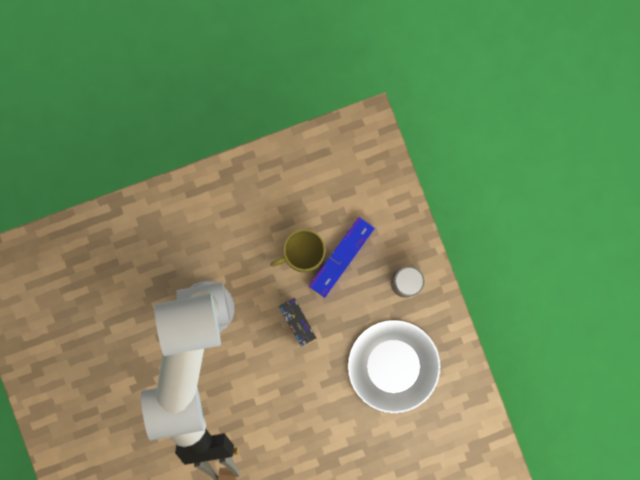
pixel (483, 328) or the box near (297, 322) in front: The box near (297, 322)
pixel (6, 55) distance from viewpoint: 410 centimeters
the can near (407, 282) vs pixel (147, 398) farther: The can near (407, 282)
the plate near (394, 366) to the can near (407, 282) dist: 22 centimeters
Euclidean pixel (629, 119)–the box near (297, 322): 160 centimeters
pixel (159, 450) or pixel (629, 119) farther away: Pixel (629, 119)
